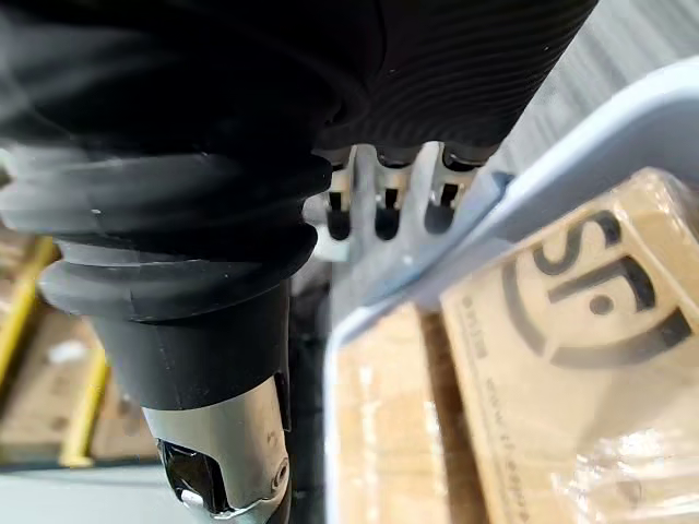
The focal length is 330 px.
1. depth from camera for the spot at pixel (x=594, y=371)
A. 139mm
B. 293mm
A
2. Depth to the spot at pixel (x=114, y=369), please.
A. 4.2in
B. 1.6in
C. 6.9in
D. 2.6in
D
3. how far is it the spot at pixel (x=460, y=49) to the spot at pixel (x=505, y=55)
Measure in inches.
0.5in
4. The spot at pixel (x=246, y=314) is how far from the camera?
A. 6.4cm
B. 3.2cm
A
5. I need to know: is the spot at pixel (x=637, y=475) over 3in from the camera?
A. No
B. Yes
B
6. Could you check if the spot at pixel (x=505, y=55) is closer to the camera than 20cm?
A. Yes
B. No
A
